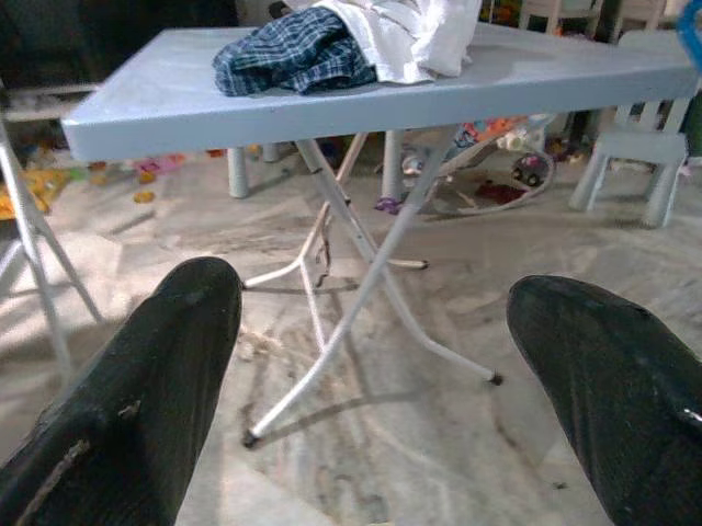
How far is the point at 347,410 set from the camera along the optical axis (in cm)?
102.9

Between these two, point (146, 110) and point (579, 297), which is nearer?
point (579, 297)

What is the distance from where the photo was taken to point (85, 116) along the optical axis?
45.0 cm

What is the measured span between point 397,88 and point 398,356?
786 millimetres

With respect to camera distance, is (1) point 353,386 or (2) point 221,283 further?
(1) point 353,386

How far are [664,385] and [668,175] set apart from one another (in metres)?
1.920

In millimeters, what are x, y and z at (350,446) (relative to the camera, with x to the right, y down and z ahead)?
(-10, 394, 954)

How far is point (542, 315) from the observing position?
0.091 meters

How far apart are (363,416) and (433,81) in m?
0.748

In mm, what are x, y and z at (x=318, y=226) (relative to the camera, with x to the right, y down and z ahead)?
(-98, -98, 1214)

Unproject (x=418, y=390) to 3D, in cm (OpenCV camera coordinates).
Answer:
(15.2, 30.8, 107.2)

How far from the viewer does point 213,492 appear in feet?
2.894

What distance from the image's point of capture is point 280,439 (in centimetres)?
97.2

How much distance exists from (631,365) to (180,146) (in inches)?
19.42

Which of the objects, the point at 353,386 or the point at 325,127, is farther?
the point at 353,386

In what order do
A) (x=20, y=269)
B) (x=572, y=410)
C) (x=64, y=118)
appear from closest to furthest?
(x=572, y=410)
(x=64, y=118)
(x=20, y=269)

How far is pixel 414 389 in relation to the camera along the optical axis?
107.2cm

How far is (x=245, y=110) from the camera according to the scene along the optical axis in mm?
467

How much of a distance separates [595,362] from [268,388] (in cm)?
108.4

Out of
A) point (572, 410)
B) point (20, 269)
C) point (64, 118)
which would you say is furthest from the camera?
point (20, 269)

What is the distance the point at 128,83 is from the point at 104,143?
0.431 feet

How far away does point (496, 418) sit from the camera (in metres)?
1.007

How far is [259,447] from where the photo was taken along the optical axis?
3.139 ft
